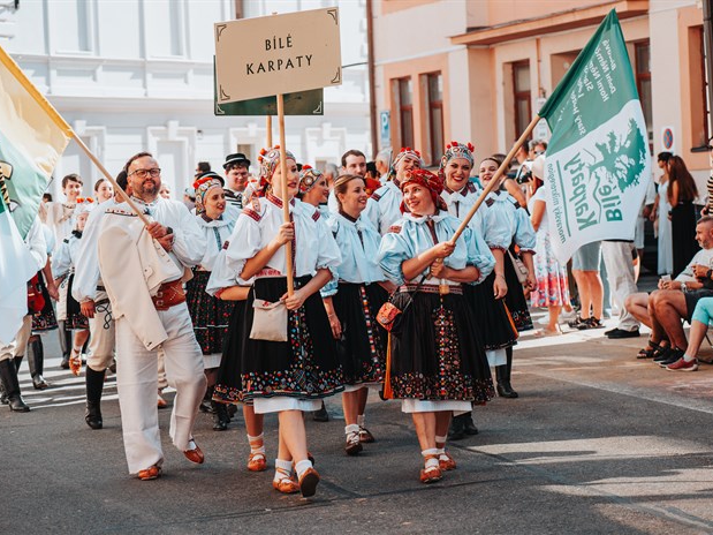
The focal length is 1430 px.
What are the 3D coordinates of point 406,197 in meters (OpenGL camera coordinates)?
(0.29, 0.41, -8.39)

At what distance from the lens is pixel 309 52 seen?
8.35 meters

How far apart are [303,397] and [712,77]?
31.5 feet

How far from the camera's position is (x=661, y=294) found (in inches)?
492

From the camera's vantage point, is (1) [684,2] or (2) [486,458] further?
(1) [684,2]

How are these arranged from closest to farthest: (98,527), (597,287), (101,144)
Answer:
(98,527) < (597,287) < (101,144)

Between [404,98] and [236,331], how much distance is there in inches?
967

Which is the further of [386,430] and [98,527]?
[386,430]

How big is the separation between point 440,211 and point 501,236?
87.1 inches

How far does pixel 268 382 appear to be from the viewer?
8125 millimetres

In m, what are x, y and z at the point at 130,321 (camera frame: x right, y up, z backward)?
(-1.39, -0.33, -8.80)

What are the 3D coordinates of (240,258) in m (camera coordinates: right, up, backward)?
(-0.67, 0.05, -8.20)

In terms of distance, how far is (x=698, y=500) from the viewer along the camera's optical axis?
24.1 ft

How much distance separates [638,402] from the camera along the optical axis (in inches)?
417

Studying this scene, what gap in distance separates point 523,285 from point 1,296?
467 cm

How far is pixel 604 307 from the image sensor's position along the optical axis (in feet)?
55.5

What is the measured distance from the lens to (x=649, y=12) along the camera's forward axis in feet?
80.8

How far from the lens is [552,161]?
8704 mm

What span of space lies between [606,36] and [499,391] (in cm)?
359

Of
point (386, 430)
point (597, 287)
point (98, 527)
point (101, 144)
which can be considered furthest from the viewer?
point (101, 144)

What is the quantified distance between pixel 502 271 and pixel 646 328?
18.0 ft

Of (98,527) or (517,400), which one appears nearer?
(98,527)

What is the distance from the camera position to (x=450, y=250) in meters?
8.00
